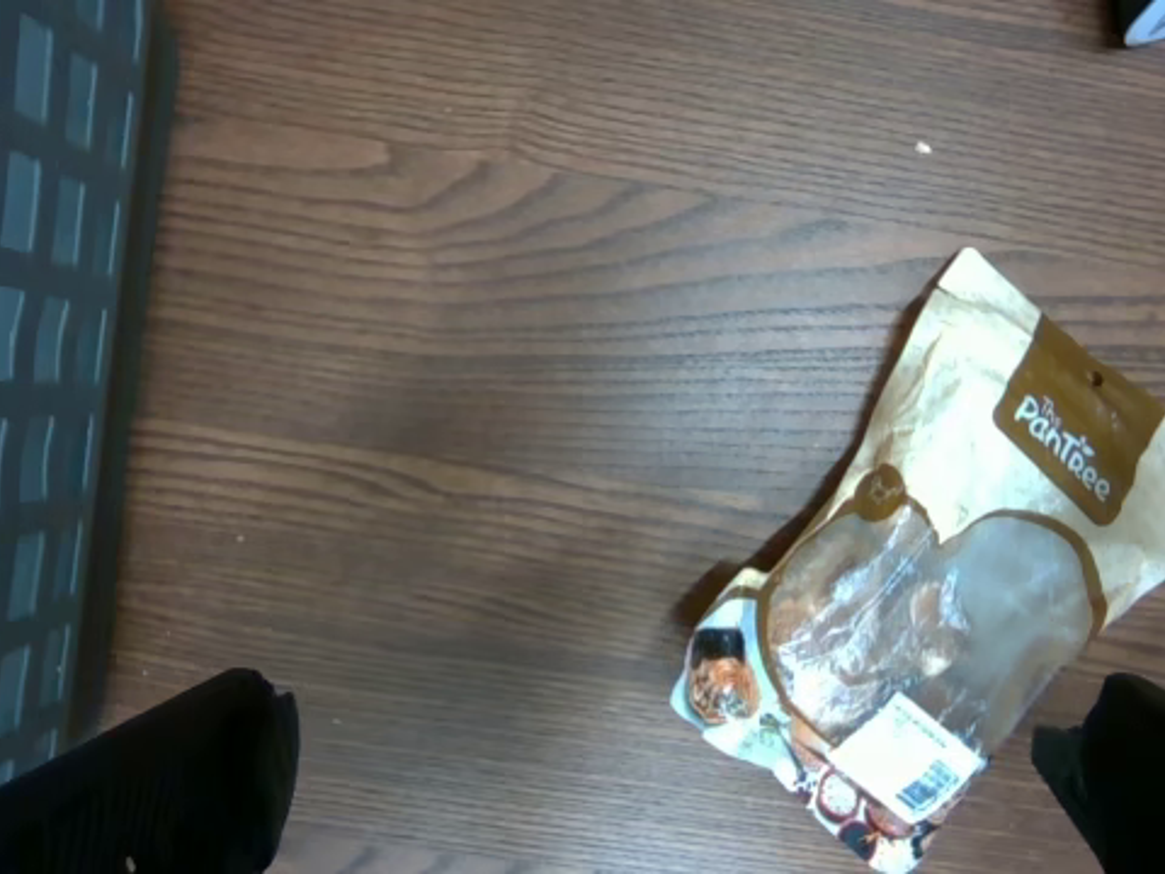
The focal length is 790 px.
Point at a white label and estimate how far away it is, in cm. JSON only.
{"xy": [899, 756], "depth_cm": 30.5}
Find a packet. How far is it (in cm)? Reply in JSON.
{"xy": [1035, 494], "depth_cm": 30.9}
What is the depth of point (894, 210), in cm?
33.2
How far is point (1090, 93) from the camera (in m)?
0.337
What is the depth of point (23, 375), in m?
0.225
